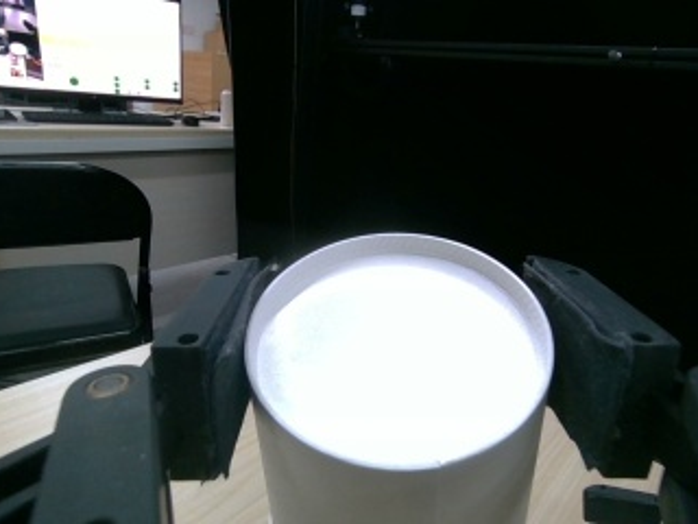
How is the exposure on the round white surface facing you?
Overexposed, almost pure white
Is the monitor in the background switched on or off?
Switched on
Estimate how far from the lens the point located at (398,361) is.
The z-distance from the camera to the point located at (398,361) is 8.3 cm.
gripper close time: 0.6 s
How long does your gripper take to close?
My gripper takes 0.6 s to close.
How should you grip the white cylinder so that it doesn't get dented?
Gently, with even pressure
